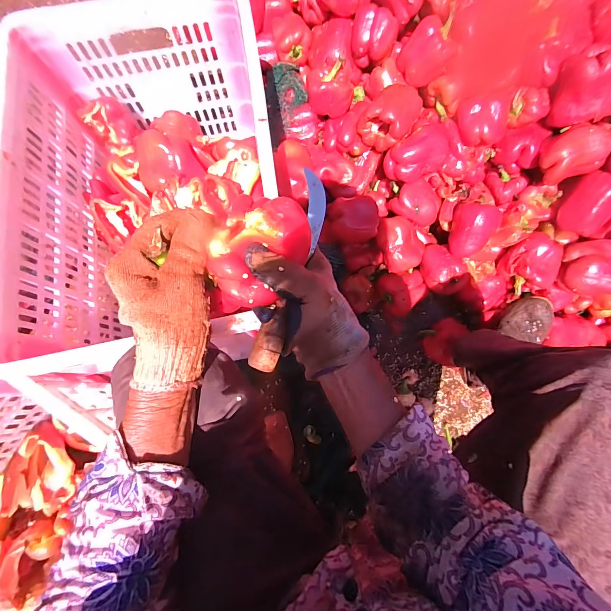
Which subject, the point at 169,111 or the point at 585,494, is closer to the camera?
the point at 585,494

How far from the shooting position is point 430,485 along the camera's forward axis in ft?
0.836

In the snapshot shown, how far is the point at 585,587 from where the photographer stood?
19.6cm

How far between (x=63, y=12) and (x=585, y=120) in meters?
0.839

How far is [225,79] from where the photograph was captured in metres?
0.618

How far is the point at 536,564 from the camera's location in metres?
0.209

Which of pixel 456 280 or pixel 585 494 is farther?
pixel 456 280

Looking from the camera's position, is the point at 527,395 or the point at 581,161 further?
the point at 581,161

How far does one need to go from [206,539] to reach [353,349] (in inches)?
7.87

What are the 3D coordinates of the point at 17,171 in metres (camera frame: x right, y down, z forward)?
(-0.387, -0.181, 0.445)

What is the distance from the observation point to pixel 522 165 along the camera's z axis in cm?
64.7

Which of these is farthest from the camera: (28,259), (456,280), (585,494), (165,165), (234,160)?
(456,280)

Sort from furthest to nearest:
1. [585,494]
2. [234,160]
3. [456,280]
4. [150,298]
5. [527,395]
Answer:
[456,280]
[234,160]
[527,395]
[585,494]
[150,298]

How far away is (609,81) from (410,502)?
70.2cm

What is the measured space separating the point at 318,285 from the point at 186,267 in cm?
10.3

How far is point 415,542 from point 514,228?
623mm

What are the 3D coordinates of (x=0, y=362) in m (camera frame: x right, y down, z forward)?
(-0.337, 0.063, 0.366)

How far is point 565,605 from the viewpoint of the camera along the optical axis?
0.177 m

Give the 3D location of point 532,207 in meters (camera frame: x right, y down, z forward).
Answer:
(0.464, -0.201, 0.679)

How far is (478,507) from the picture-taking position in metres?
0.243

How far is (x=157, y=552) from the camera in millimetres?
222

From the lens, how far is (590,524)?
28.2 cm

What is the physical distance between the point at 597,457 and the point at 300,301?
11.66 inches
